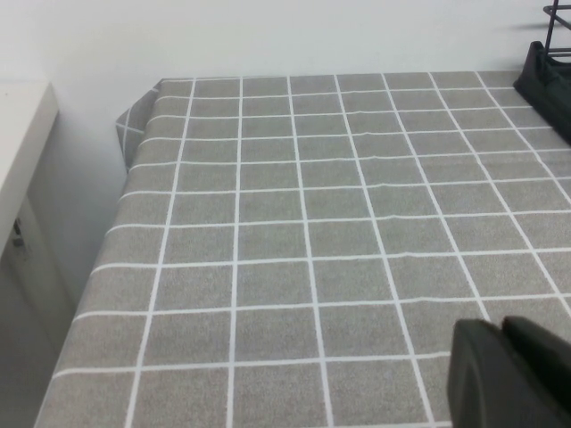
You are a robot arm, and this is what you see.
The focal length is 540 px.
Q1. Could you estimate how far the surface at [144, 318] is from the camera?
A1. 31.8 centimetres

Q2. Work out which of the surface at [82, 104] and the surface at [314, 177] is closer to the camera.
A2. The surface at [314, 177]

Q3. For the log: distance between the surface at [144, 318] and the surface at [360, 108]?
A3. 30.4 centimetres

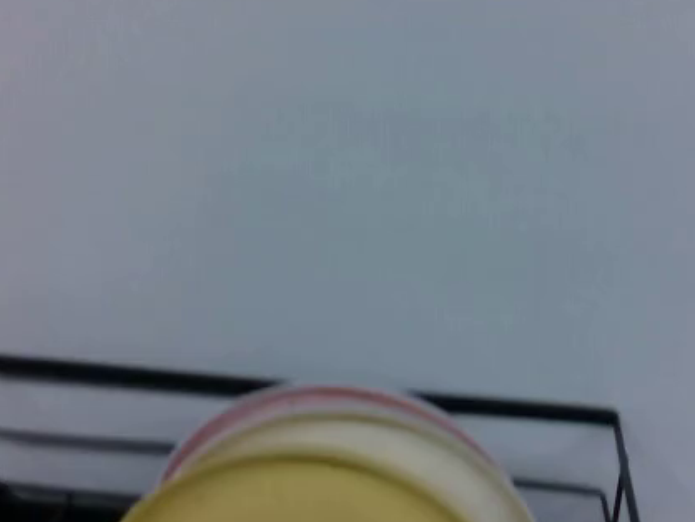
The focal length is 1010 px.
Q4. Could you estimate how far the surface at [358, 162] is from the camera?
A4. 50.9 centimetres

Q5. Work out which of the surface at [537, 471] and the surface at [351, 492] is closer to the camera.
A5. The surface at [351, 492]

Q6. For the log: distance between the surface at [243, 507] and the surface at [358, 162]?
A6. 17.9 centimetres

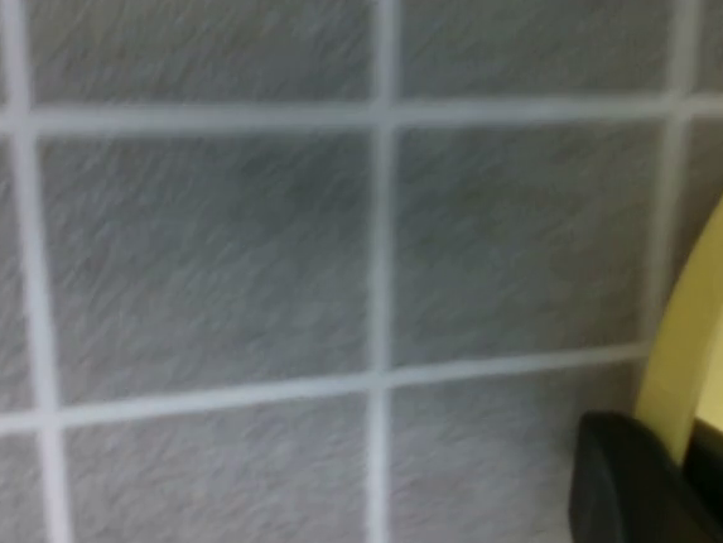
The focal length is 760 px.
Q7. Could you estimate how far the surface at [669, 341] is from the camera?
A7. 11.1 centimetres

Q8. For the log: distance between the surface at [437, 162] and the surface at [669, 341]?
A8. 4.4 centimetres

